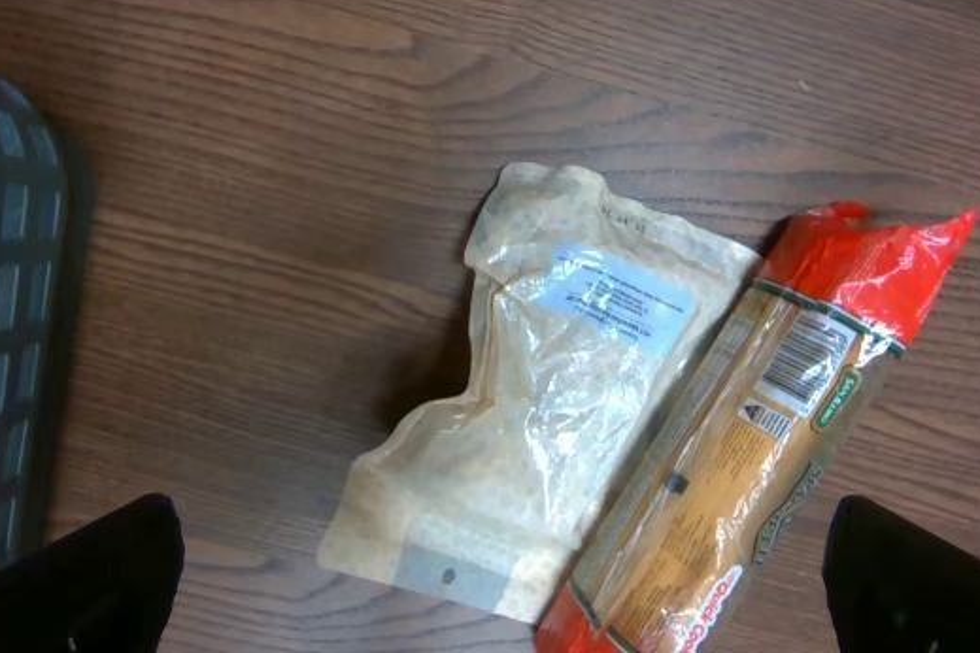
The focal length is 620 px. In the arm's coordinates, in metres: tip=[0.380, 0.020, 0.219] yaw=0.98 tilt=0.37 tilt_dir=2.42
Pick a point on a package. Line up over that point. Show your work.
Package: pixel (827, 314)
Where the gripper would land: (469, 345)
Error right in the image ≈ 0.159 m
Error up in the image ≈ 0.019 m
Image right, in the arm's axes = (cos(yaw), sin(yaw)) = (cos(0.98), sin(0.98)) = (0.557, 0.830)
Image up, in the arm's axes = (-sin(yaw), cos(yaw)) = (-0.830, 0.557)
Move = error right × image right + error up × image up = 0.159 × (0.557, 0.830) + 0.019 × (-0.830, 0.557) = (0.073, 0.143) m
Target = tip + move = (0.380, 0.020) + (0.073, 0.143) = (0.453, 0.163) m
Distance to move = √(0.073² + 0.143²) = 0.161 m
Lined up to begin with (within 0.02 m)? 0.161 ≥ 0.02, so no
